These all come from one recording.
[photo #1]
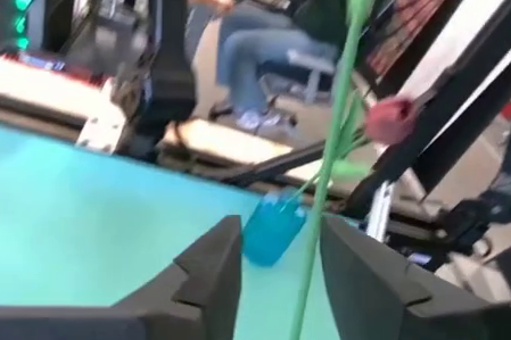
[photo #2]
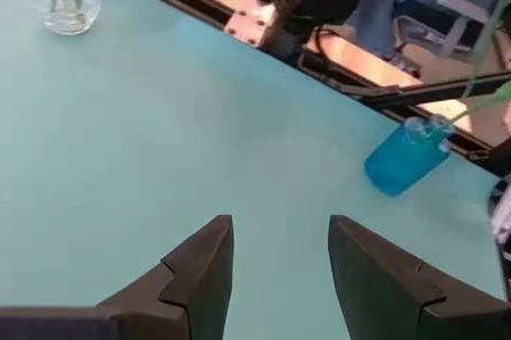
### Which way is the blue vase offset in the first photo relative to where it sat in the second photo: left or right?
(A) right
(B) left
B

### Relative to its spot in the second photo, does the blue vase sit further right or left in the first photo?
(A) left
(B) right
A

